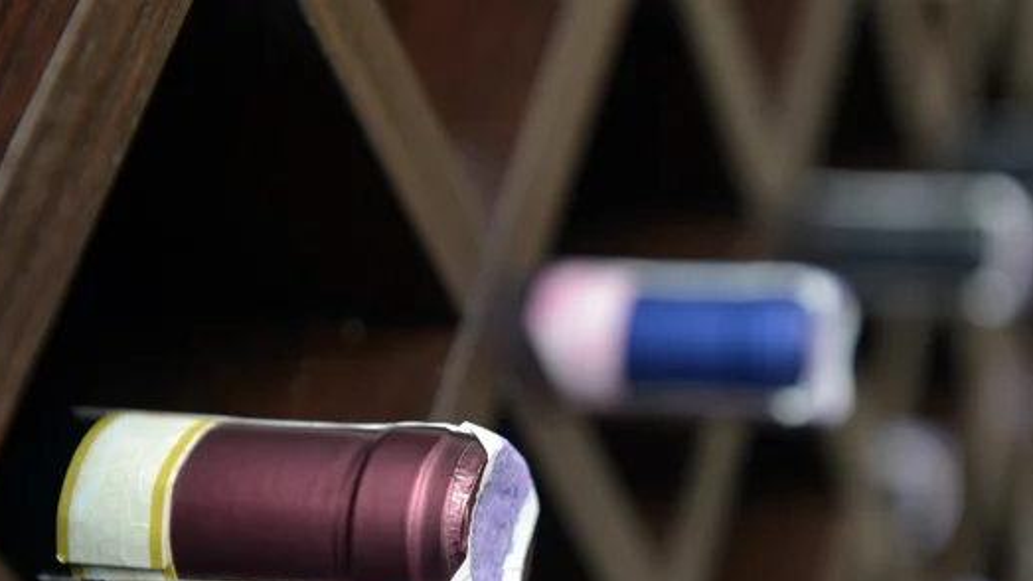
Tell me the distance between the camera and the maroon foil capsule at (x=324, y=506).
About 0.410 metres

